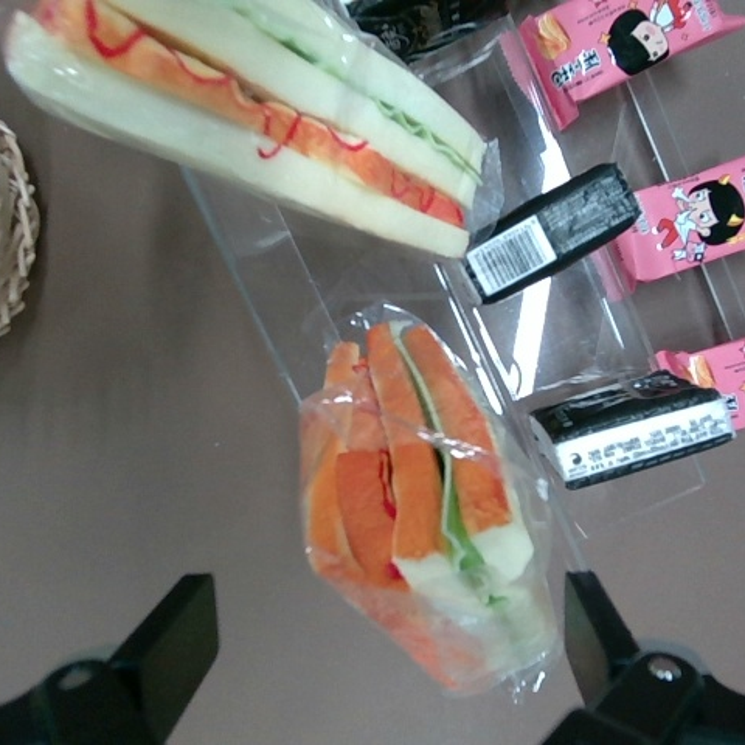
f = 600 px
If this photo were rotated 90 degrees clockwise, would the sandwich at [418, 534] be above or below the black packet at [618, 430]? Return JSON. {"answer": "above"}
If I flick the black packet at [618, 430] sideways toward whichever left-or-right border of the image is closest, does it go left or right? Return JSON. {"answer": "right"}
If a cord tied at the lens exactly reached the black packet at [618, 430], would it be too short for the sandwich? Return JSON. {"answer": "no"}
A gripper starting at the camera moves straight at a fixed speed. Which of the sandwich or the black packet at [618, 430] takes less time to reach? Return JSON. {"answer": "the sandwich"}
